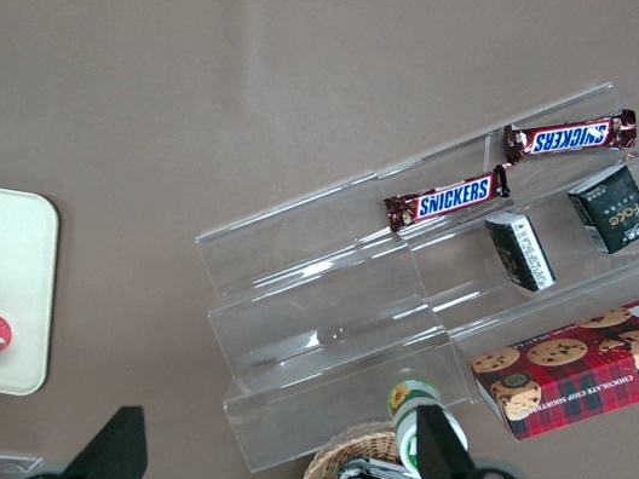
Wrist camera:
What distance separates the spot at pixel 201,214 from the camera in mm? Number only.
581
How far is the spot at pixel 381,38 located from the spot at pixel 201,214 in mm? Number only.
296
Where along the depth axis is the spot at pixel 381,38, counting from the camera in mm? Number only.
561
